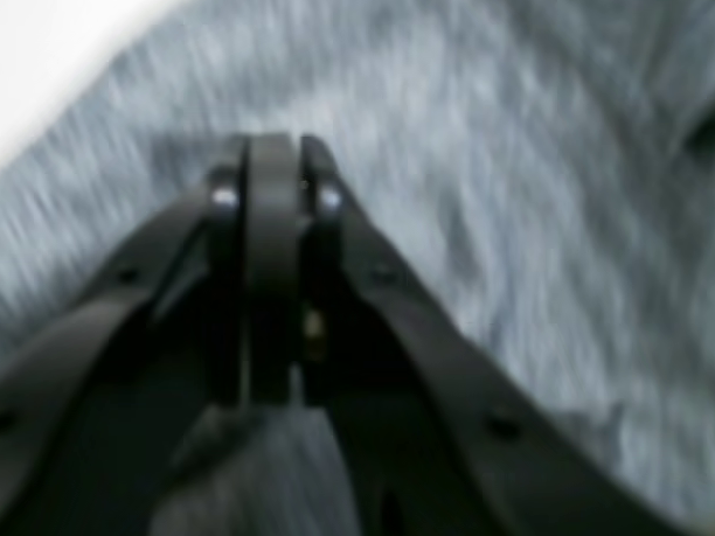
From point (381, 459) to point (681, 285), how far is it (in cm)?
11.3

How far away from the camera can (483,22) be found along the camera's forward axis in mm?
161

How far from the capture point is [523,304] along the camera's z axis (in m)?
0.16

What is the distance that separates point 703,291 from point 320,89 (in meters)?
0.10

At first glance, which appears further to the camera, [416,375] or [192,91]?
[192,91]

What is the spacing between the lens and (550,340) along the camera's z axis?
0.16 metres

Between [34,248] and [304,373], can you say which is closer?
[304,373]

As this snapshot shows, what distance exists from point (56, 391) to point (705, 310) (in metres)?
0.15

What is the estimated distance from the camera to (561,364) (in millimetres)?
160

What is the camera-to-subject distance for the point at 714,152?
16.4 centimetres

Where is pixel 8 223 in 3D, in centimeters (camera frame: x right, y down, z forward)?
(-8.4, -1.0, 14.3)

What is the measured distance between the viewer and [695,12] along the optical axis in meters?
0.16

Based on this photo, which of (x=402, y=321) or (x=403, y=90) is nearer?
(x=402, y=321)

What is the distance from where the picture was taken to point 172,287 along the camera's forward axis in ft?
0.28

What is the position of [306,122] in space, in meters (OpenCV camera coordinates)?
(-0.013, -0.036, 0.153)

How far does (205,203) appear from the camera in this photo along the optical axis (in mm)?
100

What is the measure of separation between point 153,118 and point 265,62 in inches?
1.20
